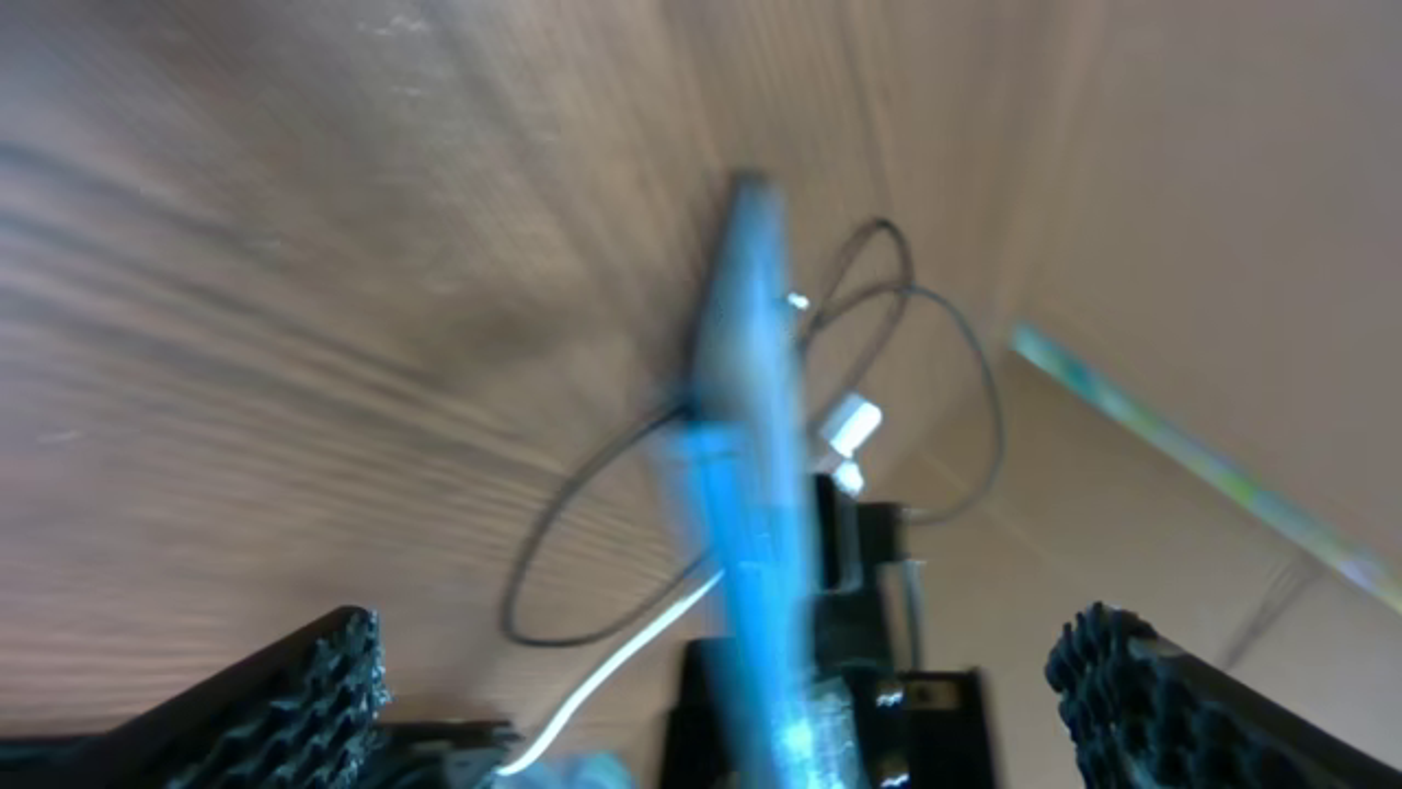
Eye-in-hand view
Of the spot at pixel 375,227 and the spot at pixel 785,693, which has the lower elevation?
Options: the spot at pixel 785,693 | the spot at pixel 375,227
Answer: the spot at pixel 375,227
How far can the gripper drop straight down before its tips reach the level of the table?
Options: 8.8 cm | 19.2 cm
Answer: 19.2 cm
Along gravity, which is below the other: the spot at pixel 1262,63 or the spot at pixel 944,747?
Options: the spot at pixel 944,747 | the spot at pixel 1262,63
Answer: the spot at pixel 1262,63
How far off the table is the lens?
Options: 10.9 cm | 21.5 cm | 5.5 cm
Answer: 21.5 cm
